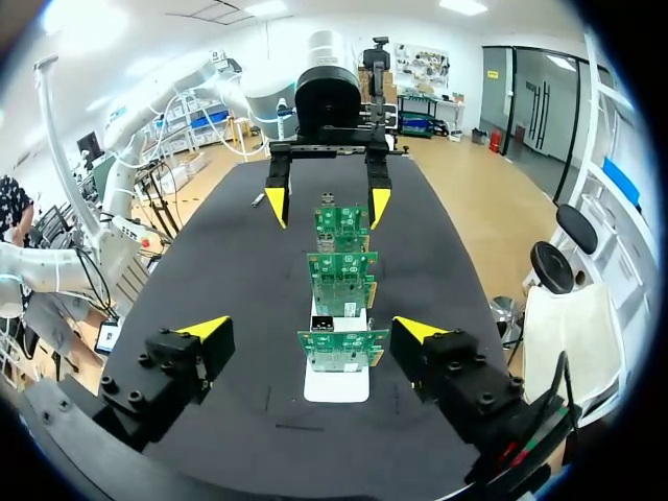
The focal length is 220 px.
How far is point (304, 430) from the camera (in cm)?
18.8
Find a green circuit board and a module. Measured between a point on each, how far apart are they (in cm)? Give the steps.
Green circuit board: pixel (332, 352), depth ≈ 16.8 cm
Module: pixel (344, 289), depth ≈ 23.2 cm
Difference across the image ≈ 4.4 cm
Depth difference = 23.2 − 16.8 = 6.4 cm
Distance = √(difference across the image² + depth difference²) = √(4.4² + 6.4²) = 7.8 cm
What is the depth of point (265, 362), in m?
0.259
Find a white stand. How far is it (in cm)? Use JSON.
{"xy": [324, 386], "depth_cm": 22.6}
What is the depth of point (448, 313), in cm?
28.5
